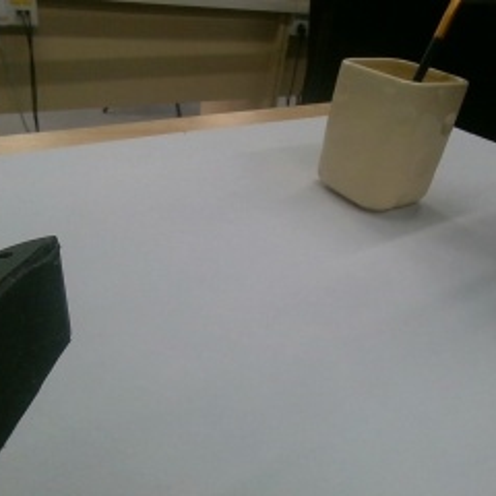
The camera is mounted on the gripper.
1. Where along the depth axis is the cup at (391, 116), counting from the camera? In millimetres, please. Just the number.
339
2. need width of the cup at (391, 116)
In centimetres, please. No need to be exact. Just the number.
10
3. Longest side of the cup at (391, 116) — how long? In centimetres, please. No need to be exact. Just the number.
14
